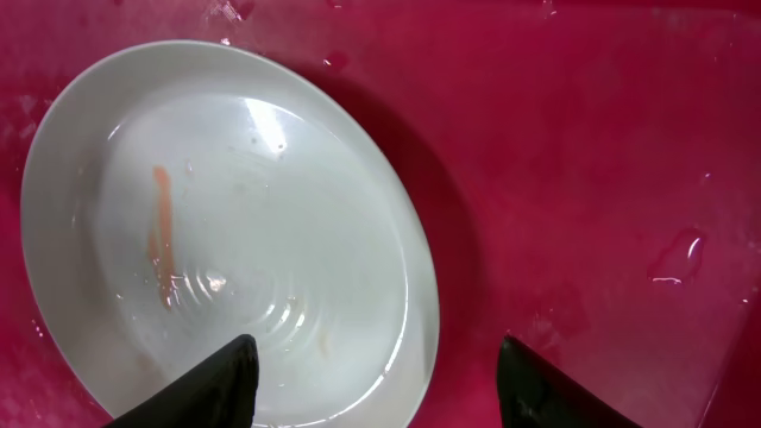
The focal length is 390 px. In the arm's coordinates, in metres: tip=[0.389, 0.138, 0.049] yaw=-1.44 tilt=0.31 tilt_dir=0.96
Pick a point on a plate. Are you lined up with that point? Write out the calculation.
Plate: pixel (220, 224)
Where the gripper would land: (409, 275)
Error right in the picture ≈ -0.081 m
Error up in the picture ≈ 0.014 m
Picture right, in the arm's axes = (cos(yaw), sin(yaw)) = (cos(-1.44), sin(-1.44)) = (0.130, -0.991)
Picture up, in the arm's axes = (-sin(yaw), cos(yaw)) = (0.991, 0.130)
Move = error right × picture right + error up × picture up = -0.081 × (0.130, -0.991) + 0.014 × (0.991, 0.130) = (0.003, 0.082) m
New position = tip + move = (0.389, 0.138) + (0.003, 0.082) = (0.392, 0.220) m
Distance to move = √(0.003² + 0.082²) = 0.082 m
Lined up (within 0.02 m)? 0.082 ≥ 0.02, so no
